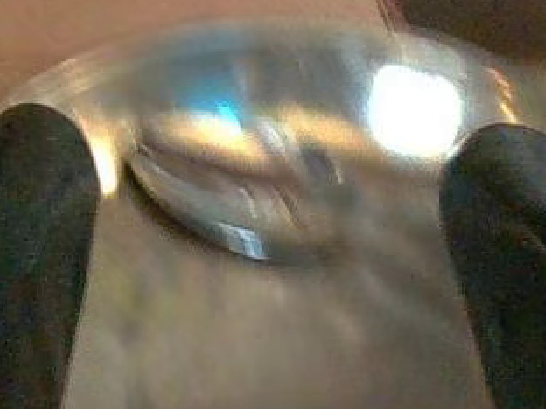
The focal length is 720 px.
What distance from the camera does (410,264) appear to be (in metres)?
0.191

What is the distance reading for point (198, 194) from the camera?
20.1 cm

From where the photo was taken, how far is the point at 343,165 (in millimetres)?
208

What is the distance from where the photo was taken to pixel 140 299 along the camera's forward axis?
18.1 centimetres

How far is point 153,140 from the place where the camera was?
20.9cm

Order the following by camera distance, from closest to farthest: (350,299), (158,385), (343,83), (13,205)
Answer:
(13,205) < (158,385) < (350,299) < (343,83)

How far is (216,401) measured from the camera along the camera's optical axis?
6.43 inches

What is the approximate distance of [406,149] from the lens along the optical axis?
0.207m

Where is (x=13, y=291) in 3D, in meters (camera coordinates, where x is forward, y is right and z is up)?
(0.065, -0.024, -0.008)

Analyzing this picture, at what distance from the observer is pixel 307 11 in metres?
0.286

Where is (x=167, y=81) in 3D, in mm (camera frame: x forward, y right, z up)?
(212, -33, 38)

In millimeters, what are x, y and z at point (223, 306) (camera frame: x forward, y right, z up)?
(181, -13, -26)

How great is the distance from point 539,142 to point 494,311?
0.023 meters

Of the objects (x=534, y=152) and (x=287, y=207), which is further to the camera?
(x=287, y=207)

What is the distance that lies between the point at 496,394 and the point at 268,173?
0.126m

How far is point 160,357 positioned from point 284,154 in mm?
72

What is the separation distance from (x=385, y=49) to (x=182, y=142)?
0.214 feet

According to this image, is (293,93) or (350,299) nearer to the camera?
(350,299)

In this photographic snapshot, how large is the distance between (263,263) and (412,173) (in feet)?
0.167

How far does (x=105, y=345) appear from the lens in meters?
0.171

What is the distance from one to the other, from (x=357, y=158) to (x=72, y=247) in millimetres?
135

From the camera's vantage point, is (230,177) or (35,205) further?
(230,177)

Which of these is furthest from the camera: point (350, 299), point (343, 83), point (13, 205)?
point (343, 83)
